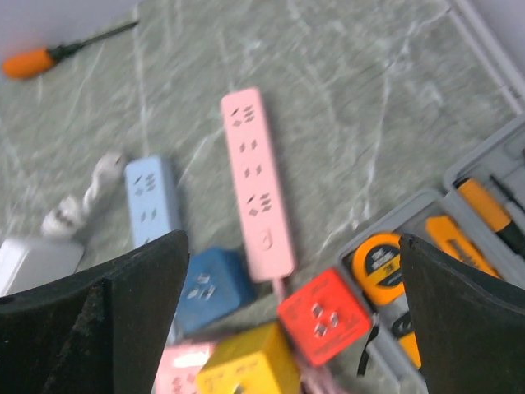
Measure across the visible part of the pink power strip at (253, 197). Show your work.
Physical size ≈ 4.8 cm
Edges: (236, 201), (281, 193)
Apparent size = √((281 − 236)² + (201 − 193)²) = 46 px
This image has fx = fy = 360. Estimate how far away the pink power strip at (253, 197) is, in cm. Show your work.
Distance = focal length × physical size ÷ apparent size = 360 × 4.8 ÷ 46 = 37.6 cm
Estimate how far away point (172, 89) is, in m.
0.434
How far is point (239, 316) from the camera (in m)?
0.370
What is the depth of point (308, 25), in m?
0.416
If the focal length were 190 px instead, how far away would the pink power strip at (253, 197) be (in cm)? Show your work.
Distance = focal length × physical size ÷ apparent size = 190 × 4.8 ÷ 46 = 19.8 cm
